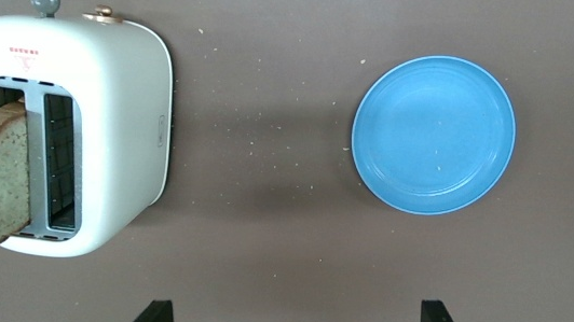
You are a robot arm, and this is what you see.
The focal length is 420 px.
**Question:** If you guide a person facing the camera toward the toaster by clock directions, with 12 straight ahead, is it closer to 9 o'clock or 3 o'clock? Answer in JSON.
**Answer:** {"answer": "3 o'clock"}

**Question:** If the gripper must move toward the toaster, should it shift right or left in this view? Answer in JSON.
**Answer:** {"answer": "left"}

